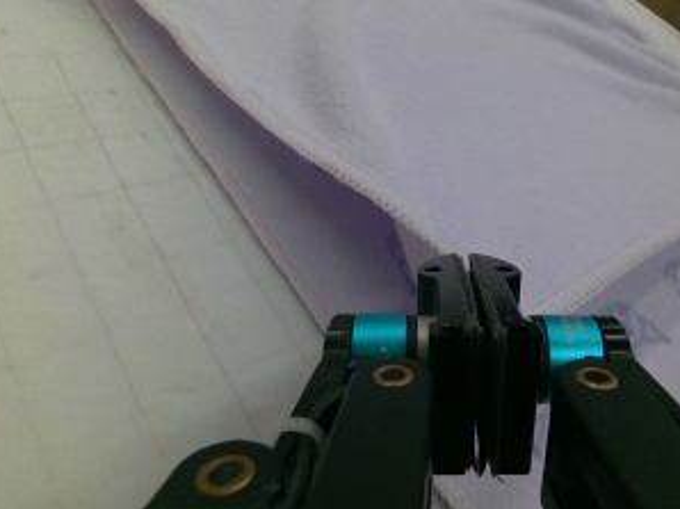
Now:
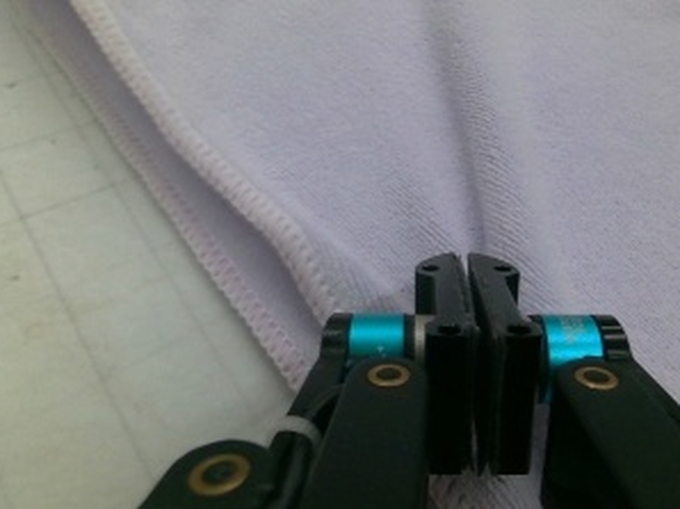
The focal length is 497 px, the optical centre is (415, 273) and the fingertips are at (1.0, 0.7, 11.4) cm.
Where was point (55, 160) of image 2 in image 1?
[146, 151]
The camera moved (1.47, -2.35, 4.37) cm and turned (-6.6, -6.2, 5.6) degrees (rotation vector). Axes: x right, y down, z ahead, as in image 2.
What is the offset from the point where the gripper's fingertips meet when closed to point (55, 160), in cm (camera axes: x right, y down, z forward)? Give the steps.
In image 1: (146, 151)
Lens distortion: small
Without the rotation = (146, 151) rotated by (6.6, 6.2, -5.6) degrees = (192, 121)
Disparity in x = 192 - 55 = 137 px
Pixels from centre = 192 - 415 = -223 px
Depth = (focal length * move right - pixels from centre * move ahead) / disparity = (497 * 1.47 - (-223) * 4.37) / 137 = (730.59 - (-974.51)) / 137 = 1705.1 / 137 = 12.4 cm
Right of the camera ~ -9.1 cm
Down from the camera ~ -2.9 cm
Offset = (right, down, depth) - fingertips = (-9.1, -2.9, 12.4) - (1.0, 0.7, 11.4) = (-10.1, -3.6, 1.0) cm
Between the fingers? no
